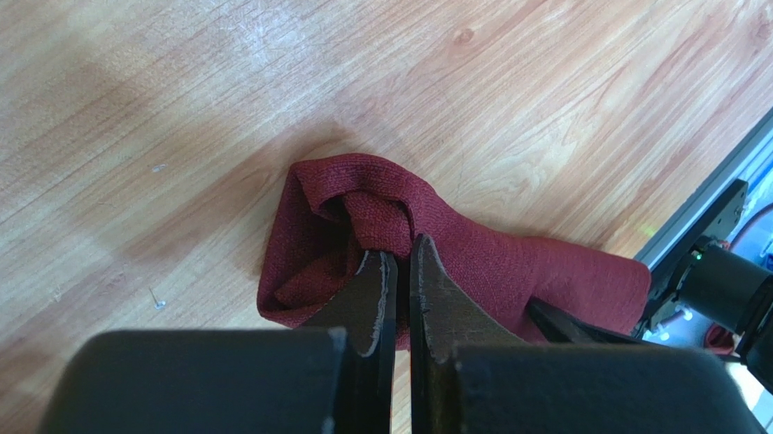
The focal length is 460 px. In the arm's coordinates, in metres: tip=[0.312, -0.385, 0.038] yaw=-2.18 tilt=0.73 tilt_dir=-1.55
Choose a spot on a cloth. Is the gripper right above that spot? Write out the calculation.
Cloth: at (359, 205)
Spot straight below the gripper: (362, 210)
Error right in the image ≈ -0.013 m
Error up in the image ≈ 0.015 m
Image right, in the arm's axes = (cos(yaw), sin(yaw)) = (cos(-2.18), sin(-2.18)) = (-0.572, -0.820)
Image up, in the arm's axes = (-sin(yaw), cos(yaw)) = (0.820, -0.572)
Move = error right * image right + error up * image up = -0.013 * (-0.572, -0.820) + 0.015 * (0.820, -0.572) = (0.020, 0.002) m
Goal = tip + move = (0.312, -0.385) + (0.020, 0.002) = (0.332, -0.383) m
Length of the move = sqrt(0.020^2 + 0.002^2) = 0.02010 m
Lined up (within 0.02 m)? 0.02010 >= 0.02, so no
